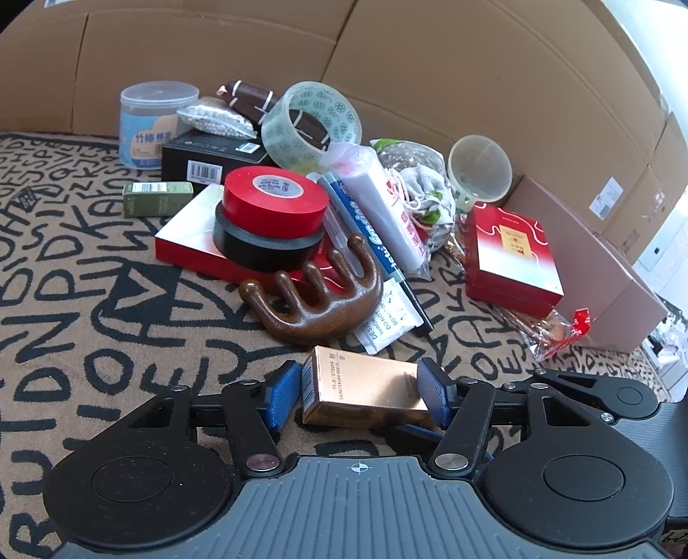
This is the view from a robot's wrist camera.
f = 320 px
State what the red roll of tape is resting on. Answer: The red roll of tape is resting on a black roll of tape.
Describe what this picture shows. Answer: A robot gripper is at a small shiny box in front of a pile of assorted items, including tape rolls, boxes and a jar, on a patterned surface with cardboard behind.
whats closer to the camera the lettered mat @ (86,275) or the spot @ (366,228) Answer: In the depth comparison of the lettered mat @ (86,275) and the spot @ (366,228), the closer one is the lettered mat.
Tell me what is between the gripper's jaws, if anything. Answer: A small copper-coloured box is between the gripper's jaws.
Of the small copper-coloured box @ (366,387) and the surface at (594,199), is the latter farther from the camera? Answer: yes
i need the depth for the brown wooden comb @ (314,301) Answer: The estimated depth of the brown wooden comb @ (314,301) from the camera is 201mm.
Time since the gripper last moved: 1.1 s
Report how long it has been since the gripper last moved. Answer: 1.1 s
